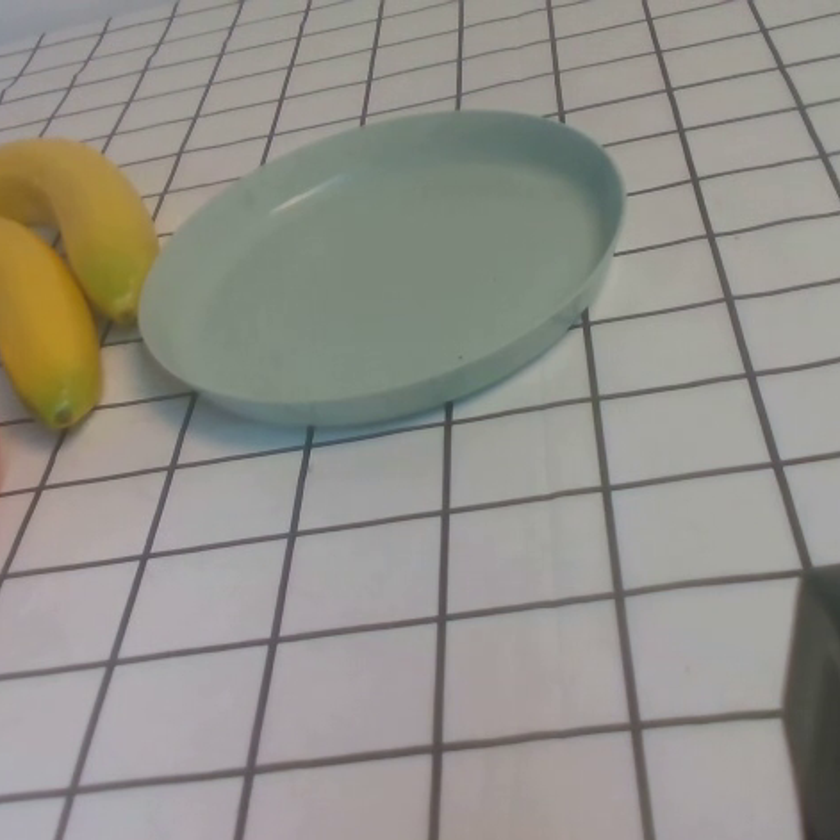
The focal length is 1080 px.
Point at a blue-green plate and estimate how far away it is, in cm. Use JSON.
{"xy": [384, 271], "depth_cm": 43.6}
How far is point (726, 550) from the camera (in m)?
0.30
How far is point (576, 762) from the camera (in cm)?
25.9
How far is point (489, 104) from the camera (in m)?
0.55
